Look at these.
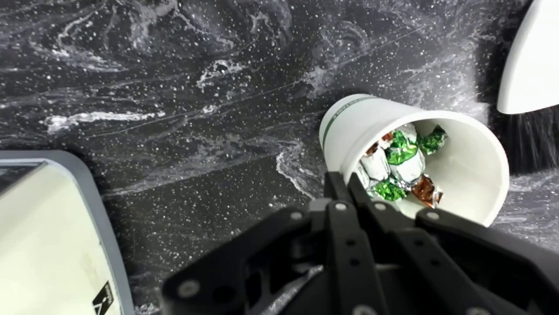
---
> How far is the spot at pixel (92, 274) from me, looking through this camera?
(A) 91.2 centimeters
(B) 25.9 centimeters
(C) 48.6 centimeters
(B) 25.9 centimeters
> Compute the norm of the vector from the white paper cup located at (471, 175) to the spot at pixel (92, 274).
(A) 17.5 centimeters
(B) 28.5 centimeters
(B) 28.5 centimeters
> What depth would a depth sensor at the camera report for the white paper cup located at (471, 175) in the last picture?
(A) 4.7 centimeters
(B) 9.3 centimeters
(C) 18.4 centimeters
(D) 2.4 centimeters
(C) 18.4 centimeters
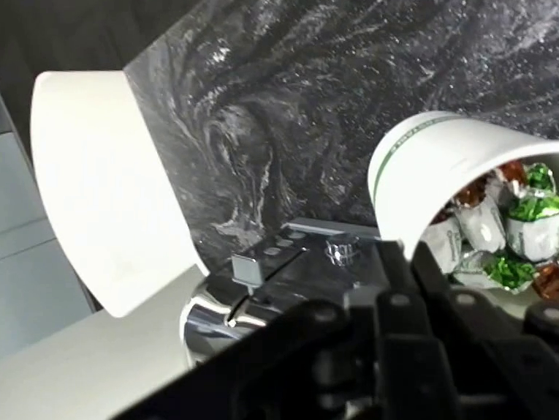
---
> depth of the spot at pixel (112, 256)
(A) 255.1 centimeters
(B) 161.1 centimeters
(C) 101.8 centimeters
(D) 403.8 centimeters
(C) 101.8 centimeters
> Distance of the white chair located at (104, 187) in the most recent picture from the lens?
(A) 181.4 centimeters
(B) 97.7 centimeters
(B) 97.7 centimeters
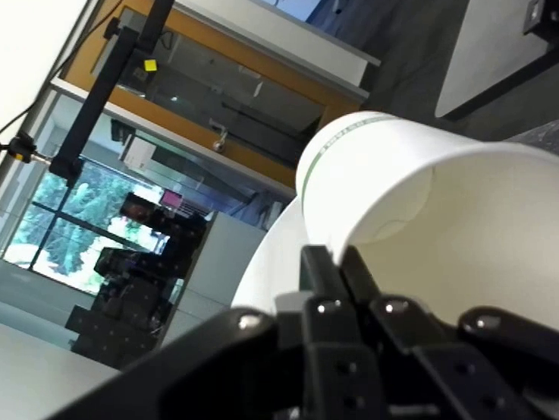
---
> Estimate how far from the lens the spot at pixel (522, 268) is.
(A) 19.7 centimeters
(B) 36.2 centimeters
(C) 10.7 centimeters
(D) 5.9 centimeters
(A) 19.7 centimeters
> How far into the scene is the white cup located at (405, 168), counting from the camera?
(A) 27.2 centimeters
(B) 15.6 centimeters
(B) 15.6 centimeters
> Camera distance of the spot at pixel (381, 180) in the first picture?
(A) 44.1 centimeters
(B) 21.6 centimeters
(B) 21.6 centimeters
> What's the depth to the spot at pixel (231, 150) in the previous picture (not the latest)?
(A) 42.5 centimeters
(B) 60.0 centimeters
(B) 60.0 centimeters
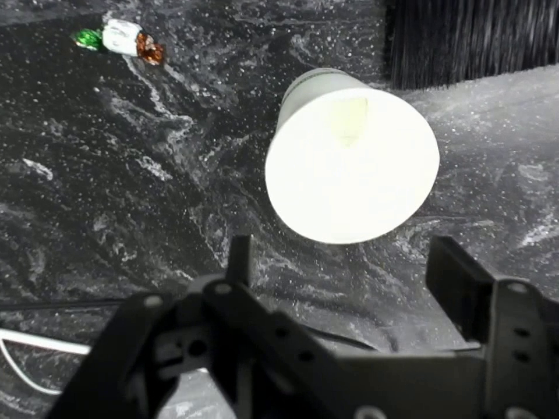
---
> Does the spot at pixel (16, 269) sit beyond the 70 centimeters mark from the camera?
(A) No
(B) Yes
(A) No
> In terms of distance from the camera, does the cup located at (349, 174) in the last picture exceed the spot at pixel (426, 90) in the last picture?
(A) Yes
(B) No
(B) No
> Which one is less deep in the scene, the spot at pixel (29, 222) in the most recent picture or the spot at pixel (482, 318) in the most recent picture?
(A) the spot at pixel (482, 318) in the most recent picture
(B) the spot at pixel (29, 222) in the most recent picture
(A) the spot at pixel (482, 318) in the most recent picture
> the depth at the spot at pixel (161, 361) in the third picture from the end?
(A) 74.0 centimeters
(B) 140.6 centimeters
(B) 140.6 centimeters
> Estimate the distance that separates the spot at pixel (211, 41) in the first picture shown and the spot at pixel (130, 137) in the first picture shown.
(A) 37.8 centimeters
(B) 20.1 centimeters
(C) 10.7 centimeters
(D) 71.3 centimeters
(C) 10.7 centimeters
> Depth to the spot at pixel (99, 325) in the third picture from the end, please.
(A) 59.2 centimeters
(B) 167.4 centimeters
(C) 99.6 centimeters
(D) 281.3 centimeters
(B) 167.4 centimeters
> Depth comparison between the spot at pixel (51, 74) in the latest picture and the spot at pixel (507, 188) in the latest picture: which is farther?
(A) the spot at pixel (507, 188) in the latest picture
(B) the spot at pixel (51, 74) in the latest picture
(A) the spot at pixel (507, 188) in the latest picture
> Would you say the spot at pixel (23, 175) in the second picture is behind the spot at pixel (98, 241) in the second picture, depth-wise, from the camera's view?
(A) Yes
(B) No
(A) Yes
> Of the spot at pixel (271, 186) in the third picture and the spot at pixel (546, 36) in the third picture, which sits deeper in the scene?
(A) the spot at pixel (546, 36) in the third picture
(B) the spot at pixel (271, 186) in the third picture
(B) the spot at pixel (271, 186) in the third picture
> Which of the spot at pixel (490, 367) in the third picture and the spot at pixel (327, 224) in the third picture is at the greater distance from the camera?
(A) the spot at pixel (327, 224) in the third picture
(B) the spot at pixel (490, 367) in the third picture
(A) the spot at pixel (327, 224) in the third picture
